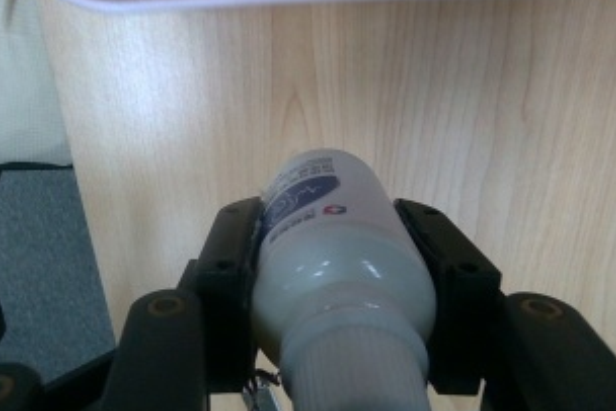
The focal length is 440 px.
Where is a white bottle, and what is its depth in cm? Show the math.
Pixel: (345, 292)
Opposite edges: (254, 304), (434, 304)
Apparent size = 434 - 254 = 180 px
Real size ~ 3.1 cm
Distance from the camera = focal length * real size / apparent size = 440 * 3.1 / 180 = 7.6 cm
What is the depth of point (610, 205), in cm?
26.8
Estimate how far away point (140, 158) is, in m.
0.246
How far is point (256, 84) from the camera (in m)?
0.232
